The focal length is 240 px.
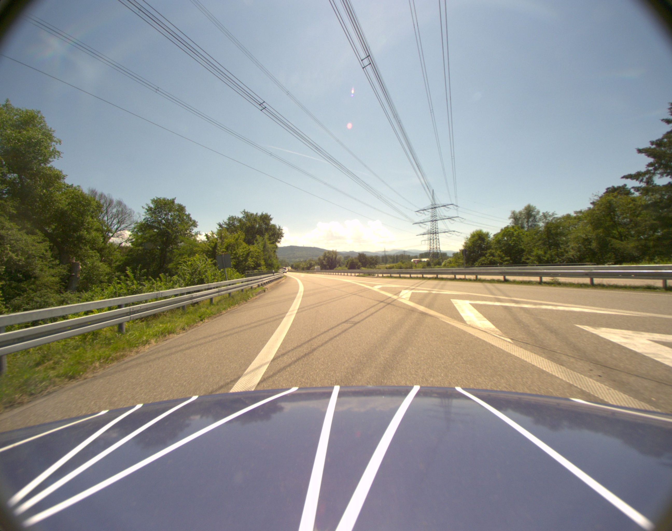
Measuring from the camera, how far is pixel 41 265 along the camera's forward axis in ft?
84.4

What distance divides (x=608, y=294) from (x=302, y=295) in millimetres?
12985

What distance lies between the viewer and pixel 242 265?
30289 millimetres

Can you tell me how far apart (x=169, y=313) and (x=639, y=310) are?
12602 millimetres

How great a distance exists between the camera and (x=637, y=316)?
565 cm

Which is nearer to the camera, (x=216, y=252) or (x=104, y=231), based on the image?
(x=216, y=252)

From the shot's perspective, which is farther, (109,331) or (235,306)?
(235,306)

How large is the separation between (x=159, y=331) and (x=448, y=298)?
1007 cm

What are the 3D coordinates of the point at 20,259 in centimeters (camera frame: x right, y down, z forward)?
(-3193, -86, 2381)

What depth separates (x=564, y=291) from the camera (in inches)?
395

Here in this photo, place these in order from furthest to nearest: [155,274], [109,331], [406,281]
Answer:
[155,274] → [406,281] → [109,331]

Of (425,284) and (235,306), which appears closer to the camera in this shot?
(235,306)

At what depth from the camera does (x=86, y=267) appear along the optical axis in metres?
32.1

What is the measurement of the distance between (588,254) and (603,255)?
1834mm

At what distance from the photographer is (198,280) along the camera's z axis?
45.8ft

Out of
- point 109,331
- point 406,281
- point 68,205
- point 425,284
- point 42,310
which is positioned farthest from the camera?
point 68,205

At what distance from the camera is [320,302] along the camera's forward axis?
10810mm

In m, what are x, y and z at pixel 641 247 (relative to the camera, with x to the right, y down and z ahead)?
(33.89, -2.27, 26.26)

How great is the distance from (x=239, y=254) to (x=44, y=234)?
90.2 ft

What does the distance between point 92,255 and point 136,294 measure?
121 feet

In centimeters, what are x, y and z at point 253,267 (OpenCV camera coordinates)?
(-1114, -13, 3147)

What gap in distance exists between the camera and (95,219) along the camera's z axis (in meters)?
41.4

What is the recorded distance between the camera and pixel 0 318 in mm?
15845
